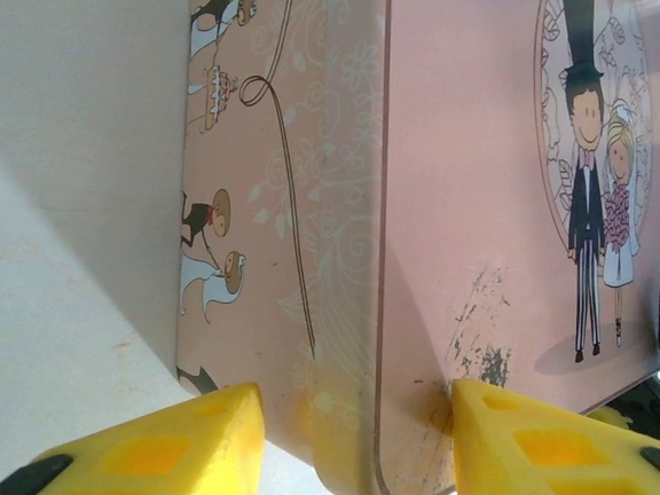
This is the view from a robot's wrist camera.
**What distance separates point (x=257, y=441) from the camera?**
Roughly 9.2 centimetres

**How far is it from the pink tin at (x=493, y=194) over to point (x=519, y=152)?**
Roughly 1.7 centimetres

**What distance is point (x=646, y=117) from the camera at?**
Roughly 18.5 centimetres

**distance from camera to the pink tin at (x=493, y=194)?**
Roughly 10.6 centimetres

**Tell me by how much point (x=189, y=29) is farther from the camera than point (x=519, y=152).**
Roughly 2.7 centimetres

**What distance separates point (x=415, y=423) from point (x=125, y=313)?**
Roughly 8.8 centimetres

